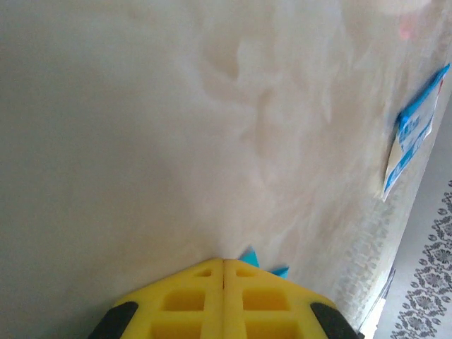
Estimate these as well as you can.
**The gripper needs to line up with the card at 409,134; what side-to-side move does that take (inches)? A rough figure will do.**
right by 7

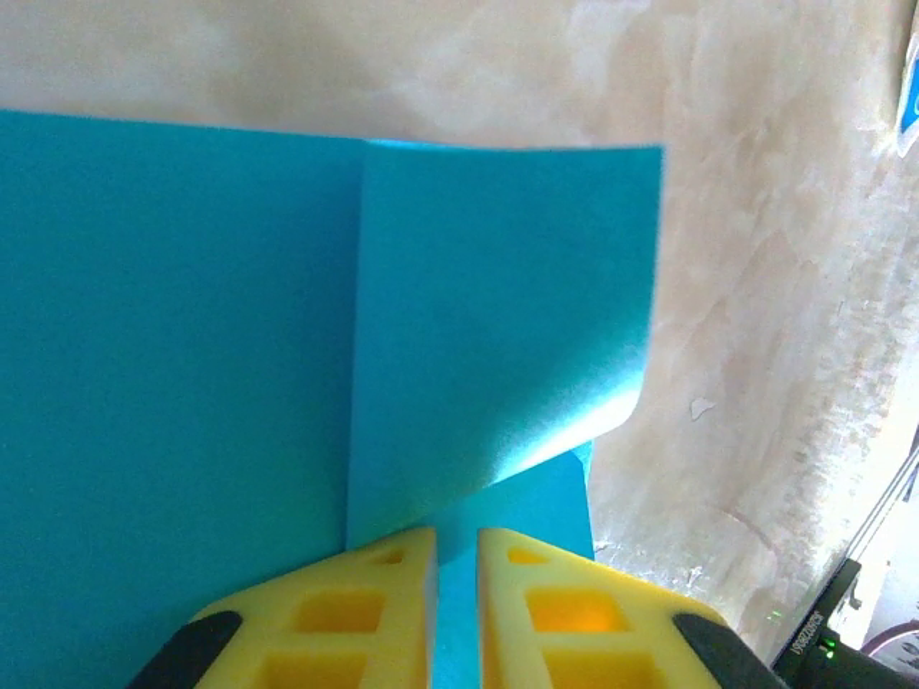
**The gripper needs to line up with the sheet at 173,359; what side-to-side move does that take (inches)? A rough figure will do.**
left by 1

